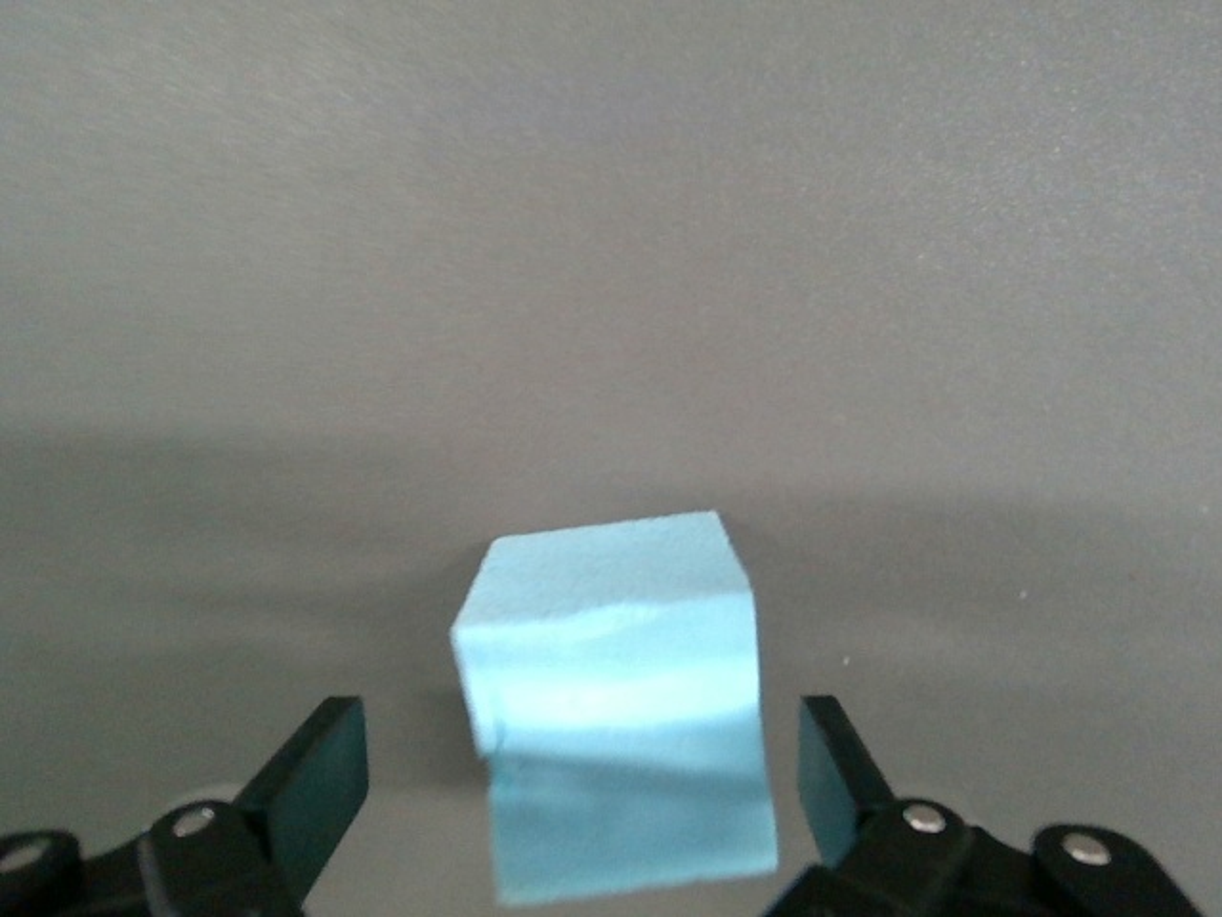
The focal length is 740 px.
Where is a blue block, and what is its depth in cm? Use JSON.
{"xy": [604, 639], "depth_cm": 13.7}
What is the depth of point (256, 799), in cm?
11.5
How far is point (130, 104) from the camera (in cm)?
17.0
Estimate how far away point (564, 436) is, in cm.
19.0
